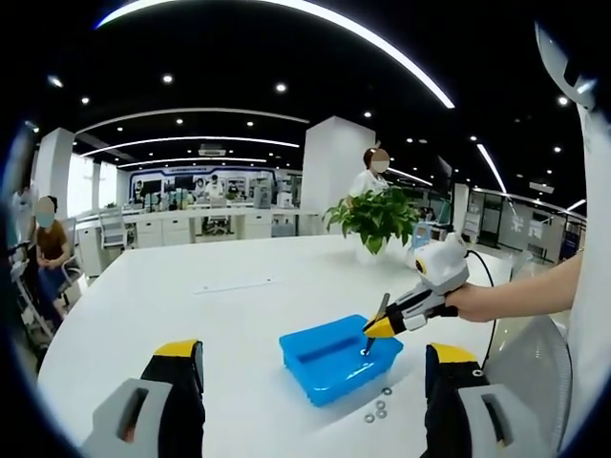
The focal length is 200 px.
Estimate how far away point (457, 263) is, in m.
0.224
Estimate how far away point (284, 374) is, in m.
0.268
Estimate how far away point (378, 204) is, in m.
0.730
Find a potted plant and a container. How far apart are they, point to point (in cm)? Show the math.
Potted plant: pixel (378, 217), depth ≈ 69.5 cm
Container: pixel (323, 357), depth ≈ 31.2 cm
Gap in the image plane ≈ 36.7 cm
Depth gap = 69.5 - 31.2 = 38.3 cm
Distance = sqrt(gap in the image plane^2 + depth gap^2) = sqrt(36.7^2 + 38.3^2) = 53.0 cm
